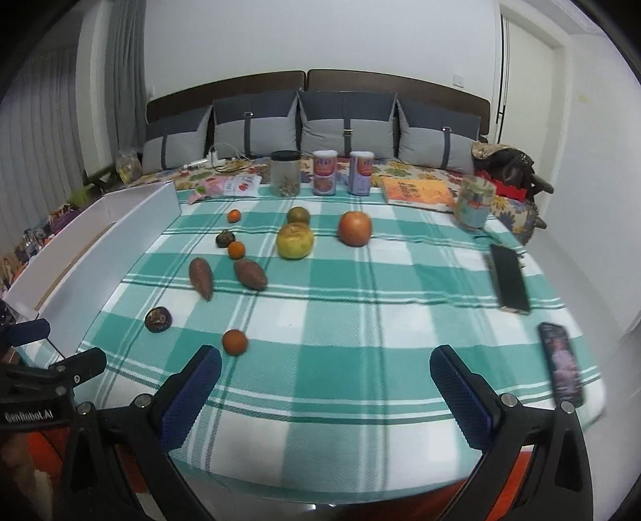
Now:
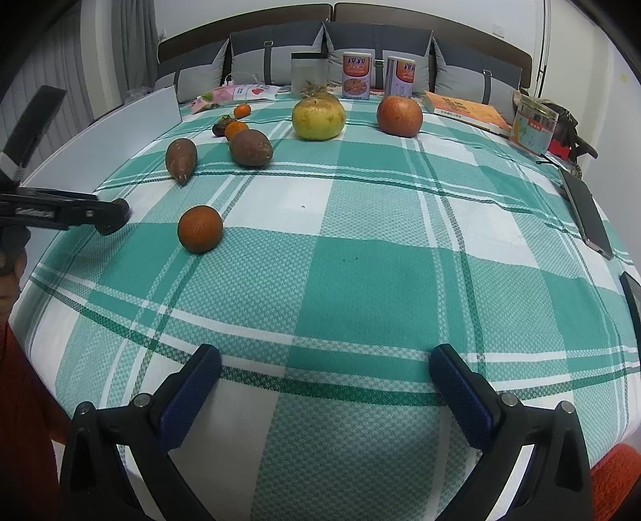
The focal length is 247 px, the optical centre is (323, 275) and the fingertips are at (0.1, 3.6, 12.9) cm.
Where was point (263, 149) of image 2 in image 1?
[261, 280]
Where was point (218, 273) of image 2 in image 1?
[249, 367]
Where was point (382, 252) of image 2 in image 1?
[334, 352]
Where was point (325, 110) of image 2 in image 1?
[300, 239]
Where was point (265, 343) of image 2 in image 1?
[279, 401]
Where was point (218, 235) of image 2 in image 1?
[245, 345]
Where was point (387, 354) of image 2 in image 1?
[336, 403]
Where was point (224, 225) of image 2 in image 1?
[247, 338]
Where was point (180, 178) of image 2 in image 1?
[206, 296]
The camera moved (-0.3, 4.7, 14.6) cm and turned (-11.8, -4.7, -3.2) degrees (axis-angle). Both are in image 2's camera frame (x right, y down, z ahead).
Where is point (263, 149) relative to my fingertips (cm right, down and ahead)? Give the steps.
Same point in image 1: (261, 280)
Lens distortion: too large to triangulate
Depth ≈ 20.4 cm
Right of the camera ≈ -5.6 cm
Down from the camera ≈ -11.8 cm
Offset = (right, down, depth) - fingertips = (-5.6, -11.8, 20.4) - (0.1, 3.6, 12.9) = (-5.7, -15.4, 7.5) cm
Would the fingertips close on that exact spot? no
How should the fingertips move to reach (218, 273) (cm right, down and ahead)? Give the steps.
Same point in image 1: (249, 367)
Lens distortion: too large to triangulate
Depth ≈ 14.0 cm
Right of the camera ≈ -6.4 cm
Down from the camera ≈ -0.1 cm
Offset = (right, down, depth) - fingertips = (-6.4, -0.1, 14.0) - (0.1, 3.6, 12.9) = (-6.5, -3.7, 1.1) cm
Would the fingertips close on that exact spot? no
